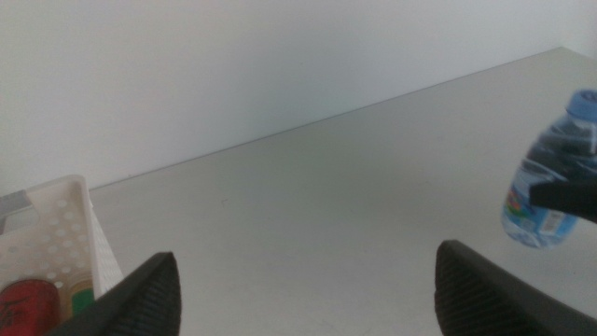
Query: Which way should a virtual pan shift the view, right or left, so that the blue cap located at 581,108 drifts toward the edge?
Result: Left.
Query: From the camera's view, which side of the blue cap located at 581,108 should I push, right or left, to slide it toward the red can located at 30,299?
Result: Right.
Query: To look directly at the bottle located at 561,160, should a person sharing the camera's viewpoint turn left or right?
Result: Right.
Query: The arm nudges the red can located at 30,299 directly toward the bottle located at 561,160. In which image direction does the red can located at 30,299 move, left or right?
Result: Right.
